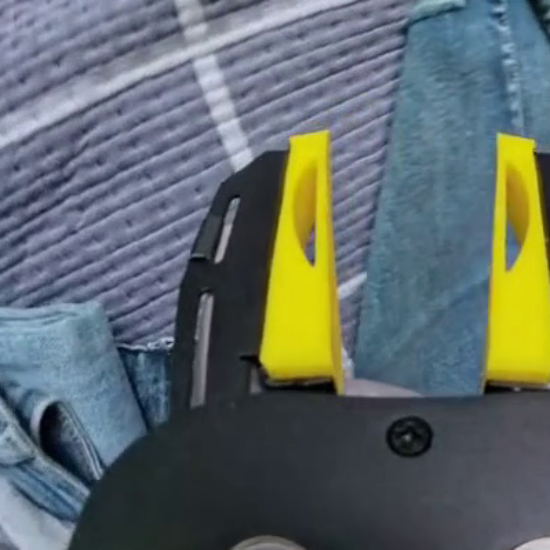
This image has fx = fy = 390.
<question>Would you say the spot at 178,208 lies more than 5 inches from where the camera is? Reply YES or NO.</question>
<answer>YES</answer>
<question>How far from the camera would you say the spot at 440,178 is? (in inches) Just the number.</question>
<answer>9.5</answer>
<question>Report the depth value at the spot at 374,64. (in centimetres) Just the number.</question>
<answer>20.4</answer>
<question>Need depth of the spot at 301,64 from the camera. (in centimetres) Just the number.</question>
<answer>19.8</answer>
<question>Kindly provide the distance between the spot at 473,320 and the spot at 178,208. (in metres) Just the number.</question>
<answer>0.240</answer>
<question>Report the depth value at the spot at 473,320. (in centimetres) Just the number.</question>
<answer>29.9</answer>
